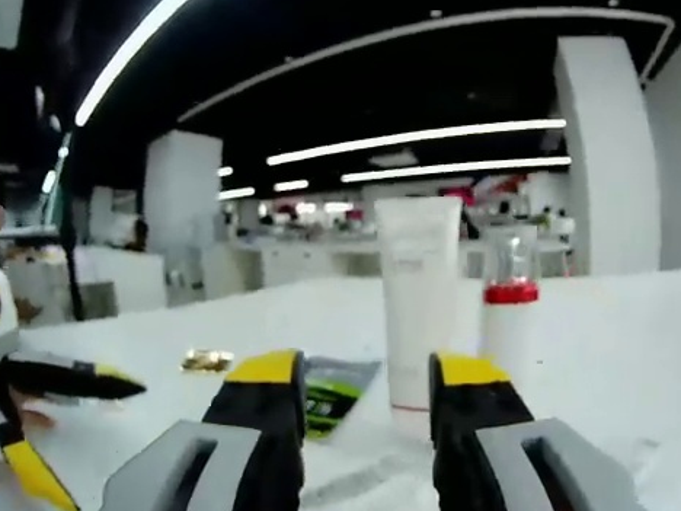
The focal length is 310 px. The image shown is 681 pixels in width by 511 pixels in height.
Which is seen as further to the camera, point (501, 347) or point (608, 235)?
point (608, 235)

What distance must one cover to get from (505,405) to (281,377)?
6.9cm

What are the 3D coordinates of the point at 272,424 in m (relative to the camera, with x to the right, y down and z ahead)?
(-0.019, 0.047, 0.075)

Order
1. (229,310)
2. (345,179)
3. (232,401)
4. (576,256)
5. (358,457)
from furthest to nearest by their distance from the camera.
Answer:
(345,179) > (576,256) > (229,310) > (358,457) > (232,401)

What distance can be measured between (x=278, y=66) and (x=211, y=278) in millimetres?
2478

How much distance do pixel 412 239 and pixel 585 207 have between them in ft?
7.82

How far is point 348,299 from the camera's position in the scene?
77.6 cm

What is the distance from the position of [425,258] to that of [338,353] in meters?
0.27

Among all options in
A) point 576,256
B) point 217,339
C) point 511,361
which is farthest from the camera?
point 576,256

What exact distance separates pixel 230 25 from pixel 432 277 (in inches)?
124.22

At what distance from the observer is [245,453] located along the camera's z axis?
0.203ft

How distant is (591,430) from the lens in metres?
0.16

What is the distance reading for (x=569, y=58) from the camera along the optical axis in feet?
5.30

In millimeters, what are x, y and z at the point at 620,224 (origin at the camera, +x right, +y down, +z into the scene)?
(1996, -148, 1533)

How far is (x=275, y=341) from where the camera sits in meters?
0.48

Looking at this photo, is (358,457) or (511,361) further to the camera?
(358,457)

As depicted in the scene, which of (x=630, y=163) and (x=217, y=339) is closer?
(x=217, y=339)

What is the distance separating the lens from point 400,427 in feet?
0.68

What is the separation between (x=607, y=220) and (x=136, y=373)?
2541mm

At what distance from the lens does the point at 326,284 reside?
3.205 feet

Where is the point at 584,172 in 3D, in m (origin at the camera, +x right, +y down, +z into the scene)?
(1.828, -0.576, 1.732)

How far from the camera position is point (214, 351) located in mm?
419

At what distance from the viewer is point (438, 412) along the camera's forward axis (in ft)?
0.23
